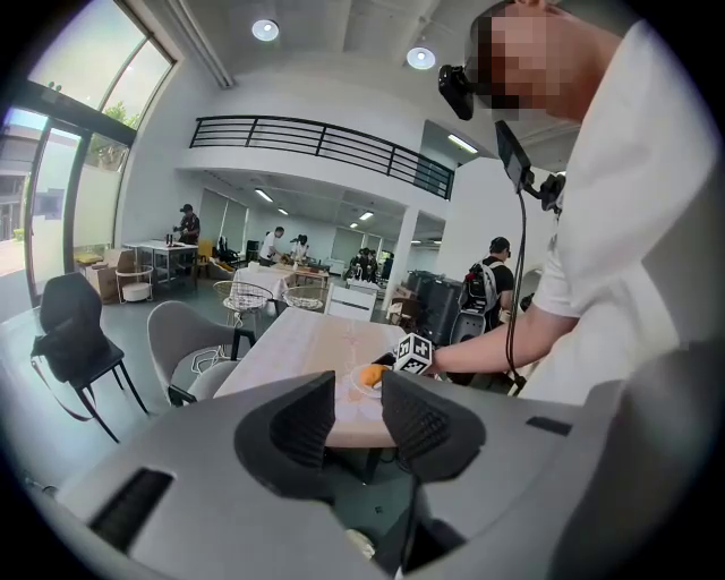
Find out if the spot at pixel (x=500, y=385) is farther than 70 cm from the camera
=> yes
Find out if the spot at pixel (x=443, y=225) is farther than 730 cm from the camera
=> no
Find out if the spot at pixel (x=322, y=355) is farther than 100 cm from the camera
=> no
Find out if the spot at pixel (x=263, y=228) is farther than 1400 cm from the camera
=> no
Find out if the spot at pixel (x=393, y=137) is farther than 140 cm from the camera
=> yes
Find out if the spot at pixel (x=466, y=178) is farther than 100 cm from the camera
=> yes
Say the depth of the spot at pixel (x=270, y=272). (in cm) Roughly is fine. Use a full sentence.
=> The camera is separated from the spot at pixel (x=270, y=272) by 208 cm.
